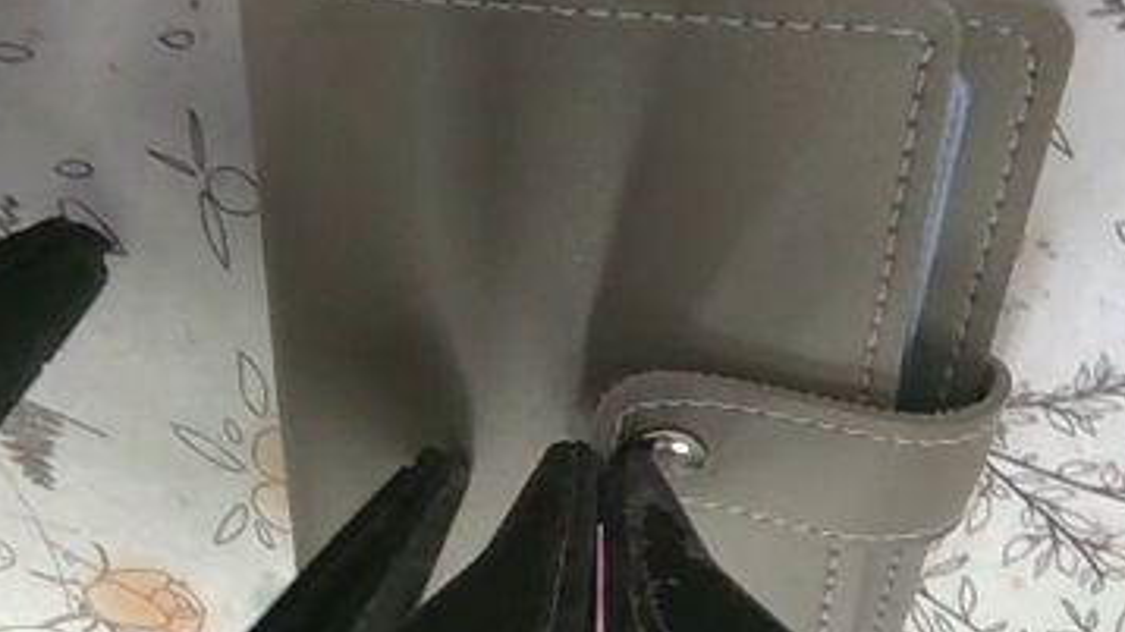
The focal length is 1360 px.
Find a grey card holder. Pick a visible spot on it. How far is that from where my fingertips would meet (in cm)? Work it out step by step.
Where the fingertips would meet: pixel (602, 472), depth ≈ 14.9 cm
Grey card holder: pixel (648, 165), depth ≈ 14.0 cm
Forward = object depth - fingertip depth = 14.0 - 14.9 = -0.9 cm
Right of the fingertips ≈ 0.5 cm
Down from the fingertips ≈ -3.3 cm
Distance = sqrt(forward^2 + right^2 + down^2) = sqrt((-0.9)^2 + 0.5^2 + (-3.3)^2) = 3.5 cm
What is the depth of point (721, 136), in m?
0.137
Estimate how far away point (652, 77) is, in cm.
13.5
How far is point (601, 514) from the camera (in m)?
0.124
